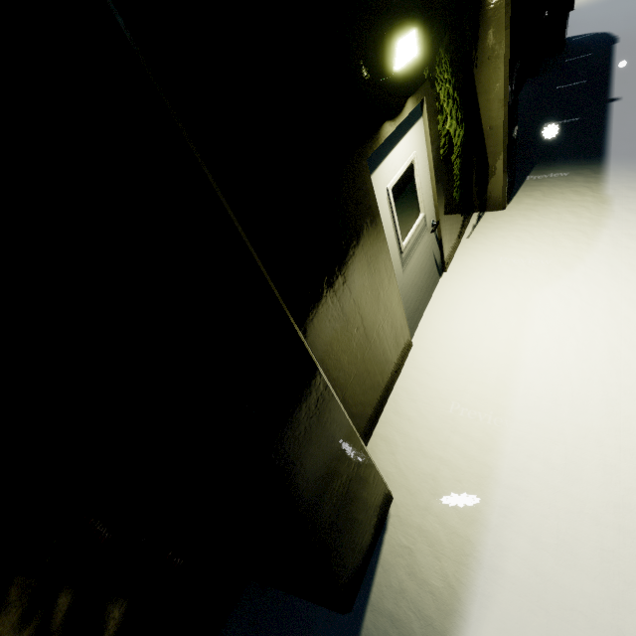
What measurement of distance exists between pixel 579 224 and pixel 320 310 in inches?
182

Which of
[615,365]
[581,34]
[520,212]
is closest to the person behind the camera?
[615,365]

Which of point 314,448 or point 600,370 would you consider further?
point 600,370

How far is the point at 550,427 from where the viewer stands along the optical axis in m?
2.93

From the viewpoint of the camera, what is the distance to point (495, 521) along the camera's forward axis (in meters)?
2.59

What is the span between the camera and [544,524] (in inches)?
97.3

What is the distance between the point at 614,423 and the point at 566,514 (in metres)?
0.94

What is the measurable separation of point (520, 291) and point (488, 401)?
1.72m

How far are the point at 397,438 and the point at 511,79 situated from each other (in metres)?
5.11

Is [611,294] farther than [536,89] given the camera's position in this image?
No

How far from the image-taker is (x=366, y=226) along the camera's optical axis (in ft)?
9.14

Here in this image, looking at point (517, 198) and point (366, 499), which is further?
point (517, 198)

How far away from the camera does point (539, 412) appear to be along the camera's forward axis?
9.99 feet

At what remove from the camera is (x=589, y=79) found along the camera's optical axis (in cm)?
823

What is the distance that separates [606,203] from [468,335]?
323 centimetres

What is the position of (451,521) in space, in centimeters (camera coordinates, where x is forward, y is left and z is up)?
(269, -113, -172)

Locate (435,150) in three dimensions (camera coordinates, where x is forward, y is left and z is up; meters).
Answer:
(3.88, -1.44, 2.04)

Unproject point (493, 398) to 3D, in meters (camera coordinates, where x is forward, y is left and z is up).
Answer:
(3.29, -1.81, -0.84)

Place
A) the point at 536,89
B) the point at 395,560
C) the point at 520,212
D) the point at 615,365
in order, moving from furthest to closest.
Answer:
the point at 536,89, the point at 520,212, the point at 615,365, the point at 395,560

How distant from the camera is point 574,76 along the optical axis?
877cm

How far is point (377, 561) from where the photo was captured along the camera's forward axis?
2678mm

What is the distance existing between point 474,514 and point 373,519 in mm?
862

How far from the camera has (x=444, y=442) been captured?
3.16 meters
